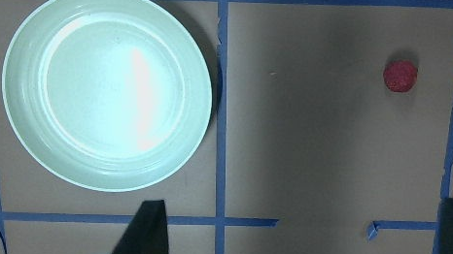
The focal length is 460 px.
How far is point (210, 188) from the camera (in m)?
0.477
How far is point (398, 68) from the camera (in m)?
0.422
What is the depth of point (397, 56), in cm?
44.4
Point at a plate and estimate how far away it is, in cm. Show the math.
Pixel: (107, 89)
Edge pixels: (31, 14), (182, 165)
Size in the image = √((182 - 31)² + (165 - 14)²) = 214 px
Physical size ≈ 19.5 cm
Distance from the camera = focal length × physical size / size in the image = 460 × 19.5 / 214 = 41.9 cm
